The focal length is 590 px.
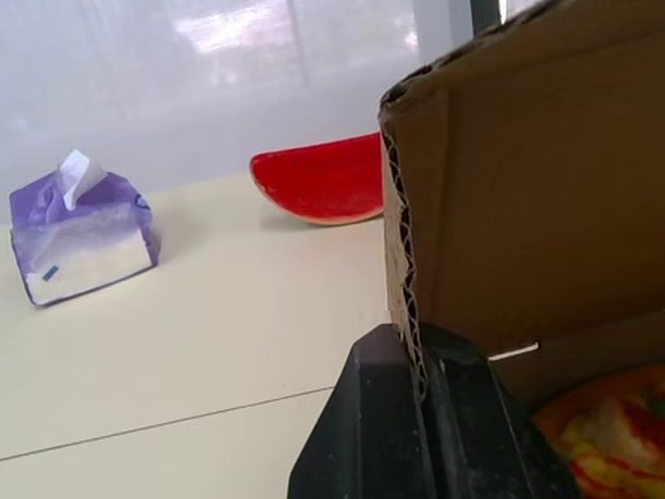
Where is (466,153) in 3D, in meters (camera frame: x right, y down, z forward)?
(0.020, -0.014, 0.089)

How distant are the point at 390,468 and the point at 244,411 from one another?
0.24 metres

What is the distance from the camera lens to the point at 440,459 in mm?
63

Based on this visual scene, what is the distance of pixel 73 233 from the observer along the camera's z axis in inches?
17.06

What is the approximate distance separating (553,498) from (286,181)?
0.41m

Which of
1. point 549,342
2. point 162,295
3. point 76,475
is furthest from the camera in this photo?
point 162,295

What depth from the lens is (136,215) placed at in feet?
1.49

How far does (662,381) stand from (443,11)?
2.104 feet

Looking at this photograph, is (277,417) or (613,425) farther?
(277,417)

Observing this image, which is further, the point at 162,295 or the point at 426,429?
the point at 162,295

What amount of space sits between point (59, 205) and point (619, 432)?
1.291ft

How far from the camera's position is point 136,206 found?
46.3 centimetres

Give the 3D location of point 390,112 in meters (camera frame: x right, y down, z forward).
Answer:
(0.007, -0.016, 0.072)

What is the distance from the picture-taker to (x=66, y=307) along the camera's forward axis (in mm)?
438

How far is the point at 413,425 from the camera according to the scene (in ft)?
0.21

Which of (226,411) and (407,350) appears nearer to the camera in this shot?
(407,350)

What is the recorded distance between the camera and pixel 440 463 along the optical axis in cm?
6.3

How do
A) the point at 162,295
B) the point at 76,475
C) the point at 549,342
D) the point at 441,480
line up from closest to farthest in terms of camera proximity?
the point at 441,480 < the point at 549,342 < the point at 76,475 < the point at 162,295

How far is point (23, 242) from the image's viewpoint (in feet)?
1.39

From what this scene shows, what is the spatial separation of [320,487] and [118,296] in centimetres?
40.8

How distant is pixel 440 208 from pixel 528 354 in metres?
0.13

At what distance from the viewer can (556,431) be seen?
22.6 cm

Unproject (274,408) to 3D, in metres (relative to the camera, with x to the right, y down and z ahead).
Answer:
(-0.029, 0.079, 0.290)
